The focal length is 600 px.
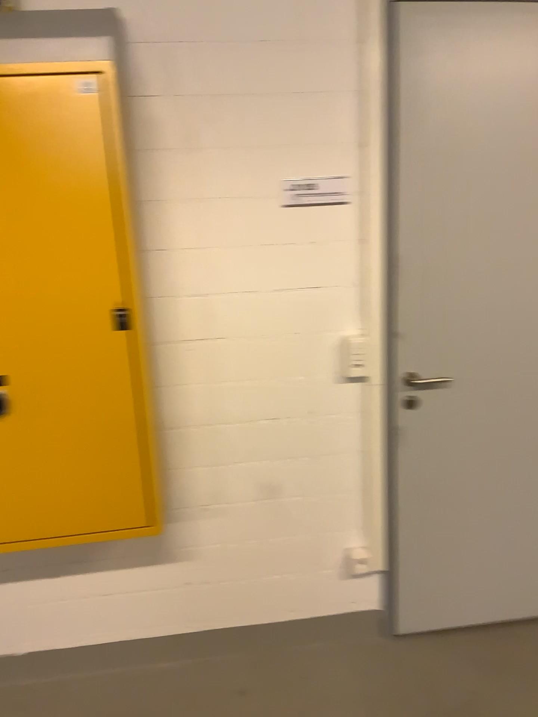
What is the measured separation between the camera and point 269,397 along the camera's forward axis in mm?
2066

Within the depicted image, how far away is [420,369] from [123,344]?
1.06m

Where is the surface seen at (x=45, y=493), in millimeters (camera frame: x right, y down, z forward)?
(-630, 402, 1688)

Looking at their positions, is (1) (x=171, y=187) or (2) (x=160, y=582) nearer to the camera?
(1) (x=171, y=187)

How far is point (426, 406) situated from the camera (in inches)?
84.7

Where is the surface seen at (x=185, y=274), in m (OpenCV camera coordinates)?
(-0.27, -0.25, 1.94)

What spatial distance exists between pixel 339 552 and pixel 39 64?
6.03ft

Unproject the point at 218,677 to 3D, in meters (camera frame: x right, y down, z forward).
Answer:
(-0.17, 1.16, 2.11)

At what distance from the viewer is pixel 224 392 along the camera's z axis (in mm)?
2039

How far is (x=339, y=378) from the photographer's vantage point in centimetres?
207

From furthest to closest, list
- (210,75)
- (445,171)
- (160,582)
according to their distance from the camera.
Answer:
(160,582) → (445,171) → (210,75)

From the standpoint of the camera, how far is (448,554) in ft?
7.54

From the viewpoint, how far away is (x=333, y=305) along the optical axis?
6.66 feet

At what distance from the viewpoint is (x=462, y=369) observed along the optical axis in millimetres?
2145

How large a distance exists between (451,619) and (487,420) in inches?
32.0

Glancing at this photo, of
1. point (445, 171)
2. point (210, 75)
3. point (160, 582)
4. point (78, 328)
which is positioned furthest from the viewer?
point (160, 582)

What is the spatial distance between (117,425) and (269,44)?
1.23 m

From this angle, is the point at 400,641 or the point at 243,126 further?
the point at 400,641

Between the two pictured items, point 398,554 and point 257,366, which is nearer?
point 257,366

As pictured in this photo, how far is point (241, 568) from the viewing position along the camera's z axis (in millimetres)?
2189

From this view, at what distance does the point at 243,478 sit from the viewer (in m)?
2.12

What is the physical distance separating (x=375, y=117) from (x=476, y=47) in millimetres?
402

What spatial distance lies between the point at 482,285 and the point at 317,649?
1.46m
